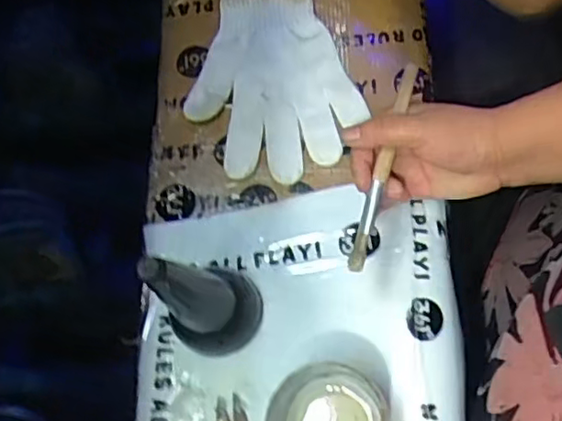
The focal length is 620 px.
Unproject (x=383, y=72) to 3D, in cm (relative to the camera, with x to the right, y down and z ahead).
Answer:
(9.5, -12.6, 57.0)

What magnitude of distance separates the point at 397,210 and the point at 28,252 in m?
0.31

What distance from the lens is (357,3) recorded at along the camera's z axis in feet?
1.95

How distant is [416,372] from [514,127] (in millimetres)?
196

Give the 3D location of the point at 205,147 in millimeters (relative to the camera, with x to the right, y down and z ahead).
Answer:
(-64, -55, 571)

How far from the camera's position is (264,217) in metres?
0.53

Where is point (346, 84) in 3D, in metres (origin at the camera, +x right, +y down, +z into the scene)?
(0.060, -0.112, 0.561)

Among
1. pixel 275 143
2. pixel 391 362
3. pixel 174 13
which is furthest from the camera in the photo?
pixel 174 13

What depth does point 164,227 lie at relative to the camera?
1.774ft

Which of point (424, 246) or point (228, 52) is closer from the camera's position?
point (424, 246)

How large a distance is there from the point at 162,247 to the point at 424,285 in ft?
0.72

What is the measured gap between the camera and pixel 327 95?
0.56 metres

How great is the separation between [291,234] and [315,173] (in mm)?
58

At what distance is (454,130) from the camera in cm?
43.5

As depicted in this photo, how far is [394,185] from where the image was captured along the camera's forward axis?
443mm

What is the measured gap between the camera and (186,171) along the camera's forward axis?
56.3 centimetres

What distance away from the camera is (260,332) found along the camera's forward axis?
1.617 feet

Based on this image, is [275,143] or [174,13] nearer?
[275,143]

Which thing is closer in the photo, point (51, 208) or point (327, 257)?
point (327, 257)

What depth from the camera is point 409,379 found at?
17.95 inches

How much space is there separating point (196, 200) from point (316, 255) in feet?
0.38

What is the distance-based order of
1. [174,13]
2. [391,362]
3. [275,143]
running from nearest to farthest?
1. [391,362]
2. [275,143]
3. [174,13]

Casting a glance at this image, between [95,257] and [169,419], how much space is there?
184 mm
